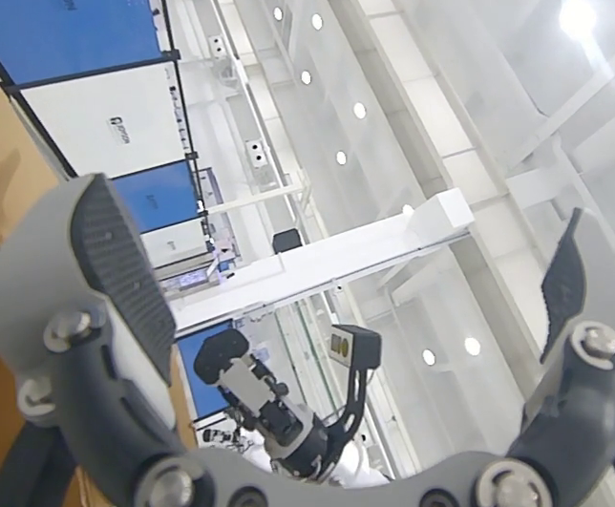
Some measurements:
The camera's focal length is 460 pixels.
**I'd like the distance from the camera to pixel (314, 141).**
24.5 feet

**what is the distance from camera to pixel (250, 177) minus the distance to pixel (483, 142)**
5.0 feet

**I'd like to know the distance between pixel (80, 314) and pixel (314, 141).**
25.0 feet

